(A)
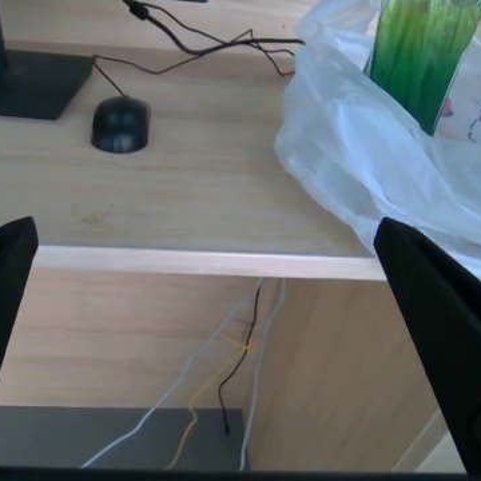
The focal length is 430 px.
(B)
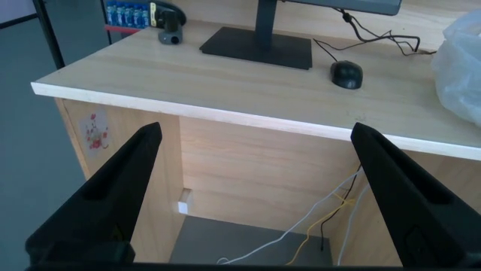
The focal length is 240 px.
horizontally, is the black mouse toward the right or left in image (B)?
Right
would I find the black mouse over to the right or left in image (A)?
Left
